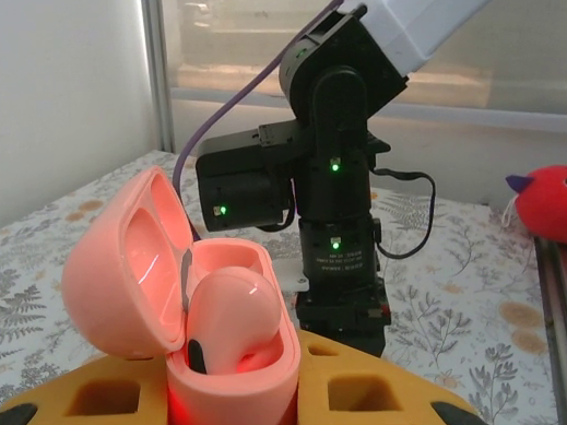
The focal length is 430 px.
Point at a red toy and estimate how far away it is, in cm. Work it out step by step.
Location: (547, 193)
Endpoints: (541, 168), (541, 236)
Span in pixels = 236 - 168 = 68 px
Actual span: about 8.7 cm
Depth = focal length * actual span / span in pixels = 430 * 8.7 / 68 = 55.0 cm
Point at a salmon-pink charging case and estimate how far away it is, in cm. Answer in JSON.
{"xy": [130, 275], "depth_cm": 6.4}
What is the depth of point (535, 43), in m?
0.641
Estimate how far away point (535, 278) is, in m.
0.491
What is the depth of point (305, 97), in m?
0.281
